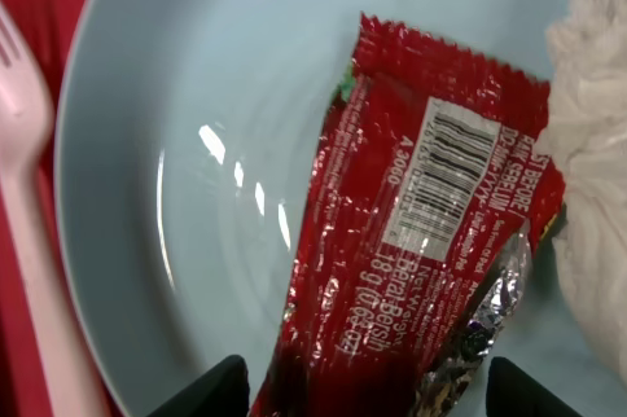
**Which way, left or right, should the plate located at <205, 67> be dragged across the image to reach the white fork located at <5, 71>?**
left

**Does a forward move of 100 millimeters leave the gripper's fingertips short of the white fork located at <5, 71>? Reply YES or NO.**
NO

